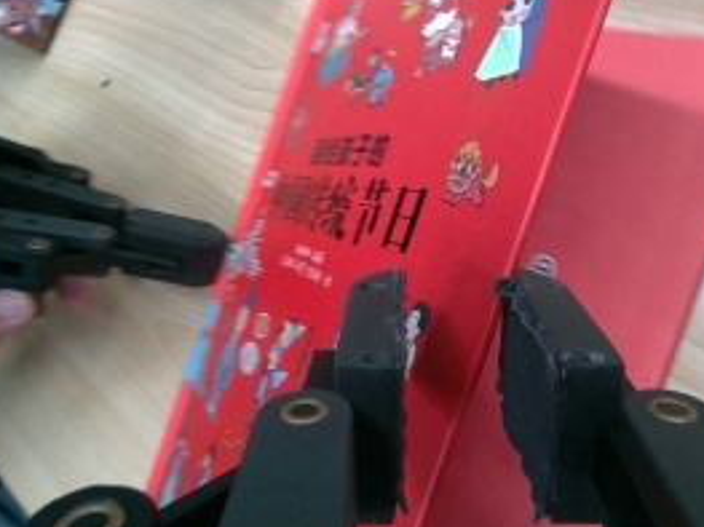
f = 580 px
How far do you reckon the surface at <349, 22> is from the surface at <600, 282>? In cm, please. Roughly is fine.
13
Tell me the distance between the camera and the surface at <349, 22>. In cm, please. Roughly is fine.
22
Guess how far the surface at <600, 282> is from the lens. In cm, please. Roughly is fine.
18
